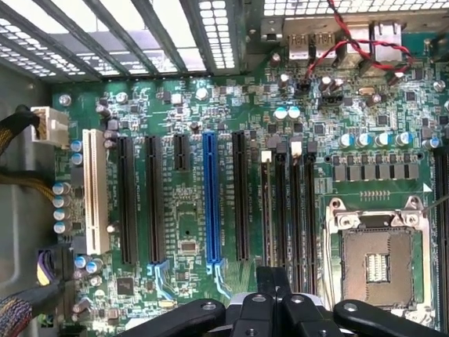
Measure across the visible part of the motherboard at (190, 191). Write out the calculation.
Actual span: about 27.4 cm
Edges: (55, 197), (440, 180)
Span in pixels = sqrt((440 - 55)^2 + (197 - 180)^2) = 385 px
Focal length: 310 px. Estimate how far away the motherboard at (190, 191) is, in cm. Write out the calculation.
Depth = focal length * actual span / span in pixels = 310 * 27.4 / 385 = 22.1 cm
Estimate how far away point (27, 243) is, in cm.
20.3
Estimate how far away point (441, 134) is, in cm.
22.0
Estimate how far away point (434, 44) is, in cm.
21.5
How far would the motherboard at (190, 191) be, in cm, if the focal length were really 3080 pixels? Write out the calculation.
Depth = focal length * actual span / span in pixels = 3080 * 27.4 / 385 = 219.2 cm
